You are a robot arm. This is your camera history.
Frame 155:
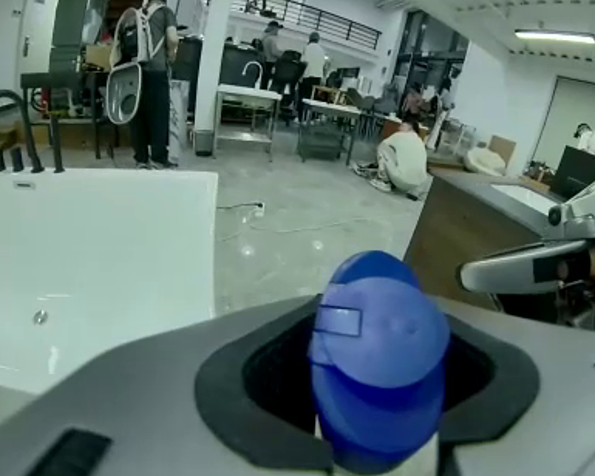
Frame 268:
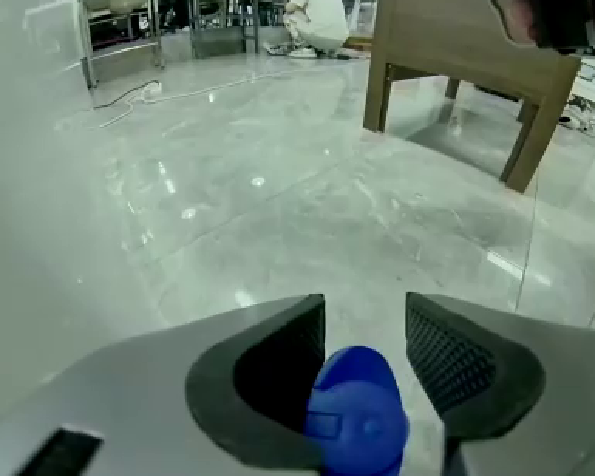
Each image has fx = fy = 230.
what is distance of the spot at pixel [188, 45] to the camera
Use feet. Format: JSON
{"result_ft": 6.9}
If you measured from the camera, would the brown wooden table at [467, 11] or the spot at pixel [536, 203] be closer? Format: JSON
{"result": "brown wooden table at [467, 11]"}
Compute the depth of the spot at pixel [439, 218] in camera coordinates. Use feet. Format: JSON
{"result_ft": 1.1}
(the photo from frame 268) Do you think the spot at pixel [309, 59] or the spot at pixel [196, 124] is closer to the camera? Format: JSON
{"result": "spot at pixel [196, 124]"}
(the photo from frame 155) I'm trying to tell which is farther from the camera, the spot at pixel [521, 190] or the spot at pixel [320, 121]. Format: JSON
{"result": "spot at pixel [320, 121]"}
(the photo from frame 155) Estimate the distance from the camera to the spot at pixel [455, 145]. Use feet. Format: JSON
{"result_ft": 13.7}
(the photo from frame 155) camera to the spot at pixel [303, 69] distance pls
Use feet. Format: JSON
{"result_ft": 9.6}
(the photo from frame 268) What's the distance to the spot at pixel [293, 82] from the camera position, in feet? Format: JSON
{"result_ft": 3.5}
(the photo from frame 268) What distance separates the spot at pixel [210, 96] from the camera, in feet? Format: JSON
{"result_ft": 3.0}
